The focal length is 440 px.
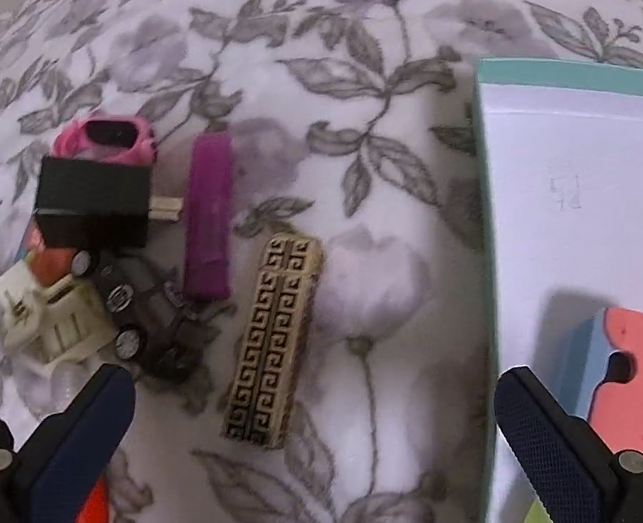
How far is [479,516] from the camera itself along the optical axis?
0.422 ft

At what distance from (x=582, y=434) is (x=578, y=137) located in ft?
0.476

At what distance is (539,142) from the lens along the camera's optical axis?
171 mm

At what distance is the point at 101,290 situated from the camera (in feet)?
0.503

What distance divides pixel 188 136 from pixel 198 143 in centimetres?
1.9

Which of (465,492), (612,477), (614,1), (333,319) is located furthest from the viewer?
(614,1)

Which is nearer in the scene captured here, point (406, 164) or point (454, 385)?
point (454, 385)

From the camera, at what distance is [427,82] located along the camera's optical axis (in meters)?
0.196

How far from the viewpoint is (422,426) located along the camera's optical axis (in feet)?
0.477

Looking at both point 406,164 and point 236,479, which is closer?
point 236,479

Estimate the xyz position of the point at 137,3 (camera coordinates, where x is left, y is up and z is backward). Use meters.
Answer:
(0.145, 0.203, -0.279)

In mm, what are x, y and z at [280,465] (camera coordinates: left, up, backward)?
(15, -76, -149)

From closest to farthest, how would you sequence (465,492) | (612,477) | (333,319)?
(612,477), (465,492), (333,319)

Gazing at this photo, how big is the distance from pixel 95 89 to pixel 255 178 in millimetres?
145

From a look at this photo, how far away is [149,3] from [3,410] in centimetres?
29.9

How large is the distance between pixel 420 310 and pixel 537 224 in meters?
0.059

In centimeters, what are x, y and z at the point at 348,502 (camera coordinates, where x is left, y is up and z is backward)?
(-1.0, -8.7, -14.0)

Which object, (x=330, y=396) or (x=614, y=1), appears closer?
(x=330, y=396)

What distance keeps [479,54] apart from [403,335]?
0.147 metres

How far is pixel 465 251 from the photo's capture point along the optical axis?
0.165m

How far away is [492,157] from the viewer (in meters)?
0.173

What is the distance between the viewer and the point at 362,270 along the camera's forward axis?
17.0 cm

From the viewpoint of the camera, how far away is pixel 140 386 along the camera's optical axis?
17.0 centimetres
